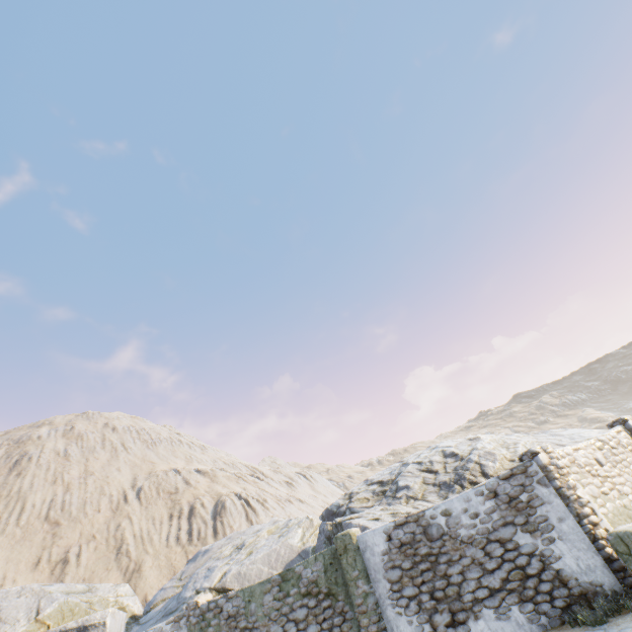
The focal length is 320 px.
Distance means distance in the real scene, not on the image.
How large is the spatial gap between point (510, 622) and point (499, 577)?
0.81 m

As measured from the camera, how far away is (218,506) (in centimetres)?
4101

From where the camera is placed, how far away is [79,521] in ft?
132

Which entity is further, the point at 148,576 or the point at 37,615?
the point at 148,576

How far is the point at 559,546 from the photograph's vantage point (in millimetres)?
7644

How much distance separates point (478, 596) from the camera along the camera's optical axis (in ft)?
26.1

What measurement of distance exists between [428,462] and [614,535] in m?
12.3

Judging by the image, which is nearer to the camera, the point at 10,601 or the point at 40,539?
the point at 10,601

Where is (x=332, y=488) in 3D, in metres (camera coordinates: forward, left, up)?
(76.04, -3.94, -40.88)

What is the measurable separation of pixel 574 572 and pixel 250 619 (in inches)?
364

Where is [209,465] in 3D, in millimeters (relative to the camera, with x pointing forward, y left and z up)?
(66297, 21807, -30844)

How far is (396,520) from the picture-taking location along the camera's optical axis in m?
9.49

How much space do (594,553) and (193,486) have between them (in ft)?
172

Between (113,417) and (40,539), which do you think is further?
(113,417)

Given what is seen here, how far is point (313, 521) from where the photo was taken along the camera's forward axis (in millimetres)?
15786

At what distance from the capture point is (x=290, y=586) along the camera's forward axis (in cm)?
1008

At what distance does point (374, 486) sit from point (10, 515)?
47924 millimetres

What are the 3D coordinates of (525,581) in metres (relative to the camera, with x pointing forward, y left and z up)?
(7.68, -4.96, -6.35)

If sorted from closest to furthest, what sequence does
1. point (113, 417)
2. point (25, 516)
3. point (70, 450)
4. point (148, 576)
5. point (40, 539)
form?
point (148, 576)
point (40, 539)
point (25, 516)
point (70, 450)
point (113, 417)

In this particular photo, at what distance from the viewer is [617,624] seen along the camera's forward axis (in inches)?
246

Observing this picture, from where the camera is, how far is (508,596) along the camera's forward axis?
771 centimetres

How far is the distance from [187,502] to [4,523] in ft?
67.0

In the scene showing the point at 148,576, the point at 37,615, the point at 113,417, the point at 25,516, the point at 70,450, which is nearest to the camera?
the point at 37,615
